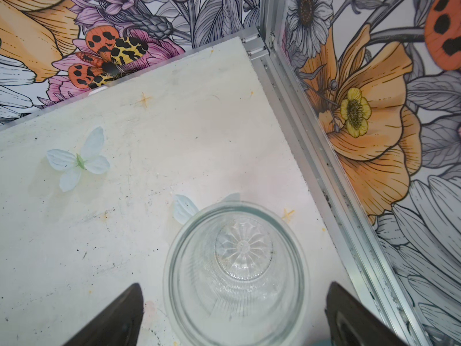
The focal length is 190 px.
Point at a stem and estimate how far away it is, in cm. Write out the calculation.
Position in the image: (400, 34)
Edges: (370, 37), (423, 33)
Size in pixels = √((423 - 370)² + (37 - 33)²) = 53 px
Actual size ≈ 5.1 cm
Depth = focal length × actual size / size in pixels = 190 × 5.1 / 53 = 18.3 cm
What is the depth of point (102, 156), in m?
0.329
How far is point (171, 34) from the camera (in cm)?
34.7
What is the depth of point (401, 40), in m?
0.185
